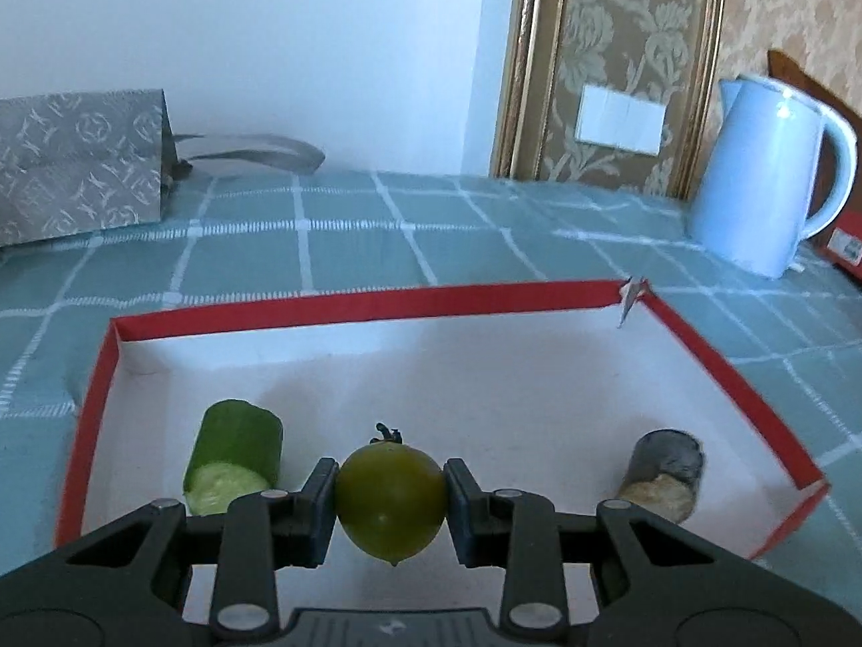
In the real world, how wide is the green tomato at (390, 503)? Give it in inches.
Approximately 1.3 inches.

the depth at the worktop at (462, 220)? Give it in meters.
Approximately 0.452 meters.

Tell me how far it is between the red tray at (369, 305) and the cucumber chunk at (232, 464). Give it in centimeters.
Approximately 12.6 centimeters.

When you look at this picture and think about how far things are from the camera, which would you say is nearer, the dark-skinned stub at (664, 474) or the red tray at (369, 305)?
The dark-skinned stub.

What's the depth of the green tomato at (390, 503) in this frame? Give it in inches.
Approximately 4.9 inches.

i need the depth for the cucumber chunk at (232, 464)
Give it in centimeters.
Approximately 15.6 centimeters.

